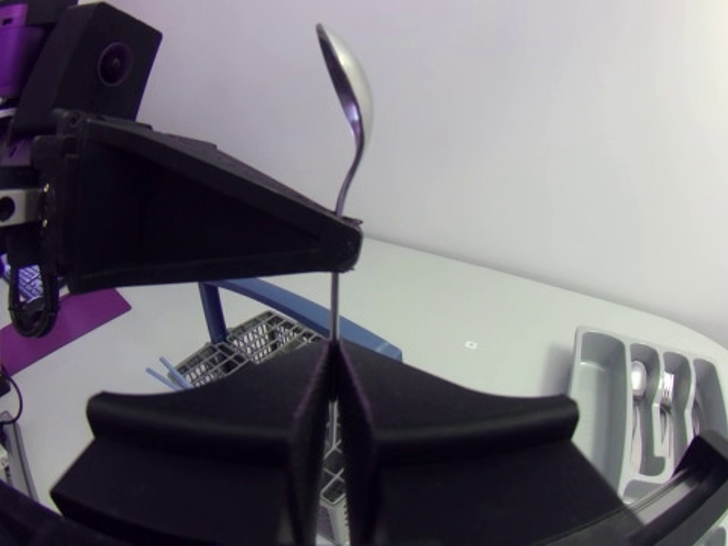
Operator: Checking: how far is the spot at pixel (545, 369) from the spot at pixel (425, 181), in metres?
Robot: Estimated: 0.477 metres.
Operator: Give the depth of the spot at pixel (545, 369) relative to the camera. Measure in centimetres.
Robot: Approximately 44.9 centimetres.
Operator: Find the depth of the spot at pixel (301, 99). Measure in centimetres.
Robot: 82.9 centimetres from the camera.
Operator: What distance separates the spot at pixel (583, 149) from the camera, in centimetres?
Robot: Depth: 52.4 centimetres.
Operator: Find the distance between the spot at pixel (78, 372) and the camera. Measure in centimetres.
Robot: Roughly 42.1 centimetres.
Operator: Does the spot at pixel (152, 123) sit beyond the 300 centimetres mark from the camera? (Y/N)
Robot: N
